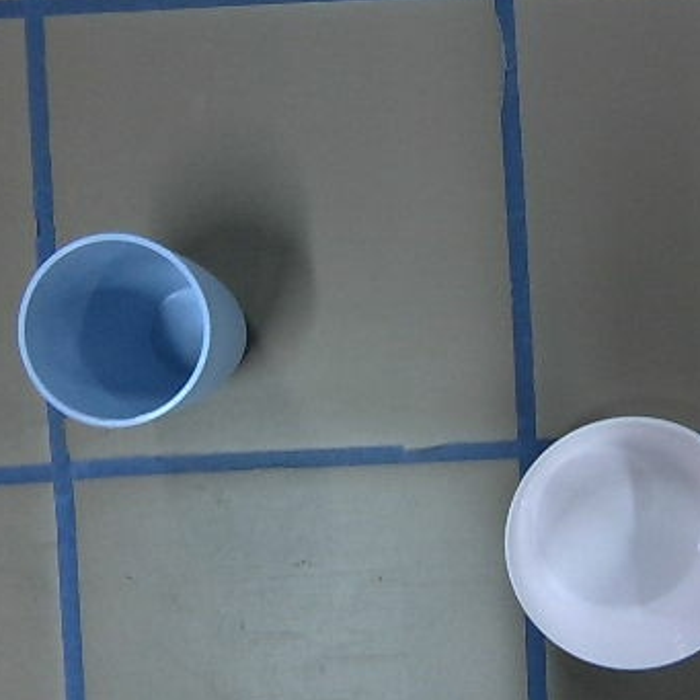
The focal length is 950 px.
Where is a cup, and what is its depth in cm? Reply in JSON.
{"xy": [132, 333], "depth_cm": 46.8}
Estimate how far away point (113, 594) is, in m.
0.485
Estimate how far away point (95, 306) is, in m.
0.441
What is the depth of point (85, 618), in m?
0.486
